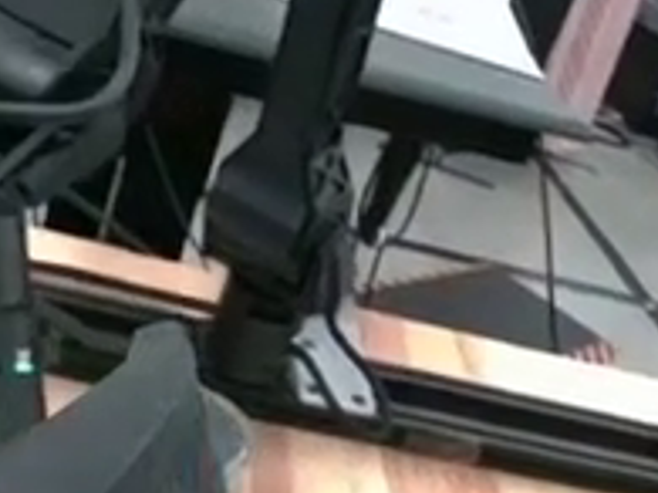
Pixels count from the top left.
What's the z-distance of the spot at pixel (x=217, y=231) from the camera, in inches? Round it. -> approx. 26 in
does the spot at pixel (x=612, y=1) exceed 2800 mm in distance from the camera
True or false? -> true
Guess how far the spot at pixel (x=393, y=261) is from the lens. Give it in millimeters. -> approx. 3138 mm
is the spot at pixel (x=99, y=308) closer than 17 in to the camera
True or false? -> false
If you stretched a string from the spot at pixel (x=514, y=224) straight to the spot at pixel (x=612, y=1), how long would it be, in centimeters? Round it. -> approx. 105 cm
